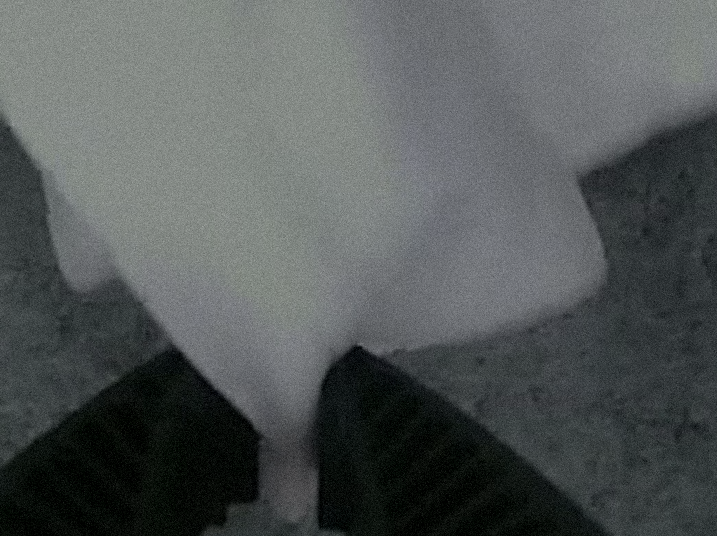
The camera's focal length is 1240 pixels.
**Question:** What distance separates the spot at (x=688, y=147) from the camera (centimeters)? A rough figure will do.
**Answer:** About 21 cm.

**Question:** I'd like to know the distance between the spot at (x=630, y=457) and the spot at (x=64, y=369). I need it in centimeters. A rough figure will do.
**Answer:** It comes to 11 cm.

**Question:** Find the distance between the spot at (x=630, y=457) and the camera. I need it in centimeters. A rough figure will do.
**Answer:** Roughly 24 cm.

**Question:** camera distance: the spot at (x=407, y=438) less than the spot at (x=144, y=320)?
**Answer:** Yes

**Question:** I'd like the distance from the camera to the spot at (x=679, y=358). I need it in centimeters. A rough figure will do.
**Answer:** The camera is 23 cm from the spot at (x=679, y=358).

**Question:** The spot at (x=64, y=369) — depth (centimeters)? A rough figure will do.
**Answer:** Estimated at 23 cm.

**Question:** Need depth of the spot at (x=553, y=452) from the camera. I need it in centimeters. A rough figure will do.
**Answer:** The spot at (x=553, y=452) sits about 24 cm away.

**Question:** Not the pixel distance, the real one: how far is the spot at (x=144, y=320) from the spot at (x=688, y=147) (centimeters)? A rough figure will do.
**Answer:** I'd say 10 cm.

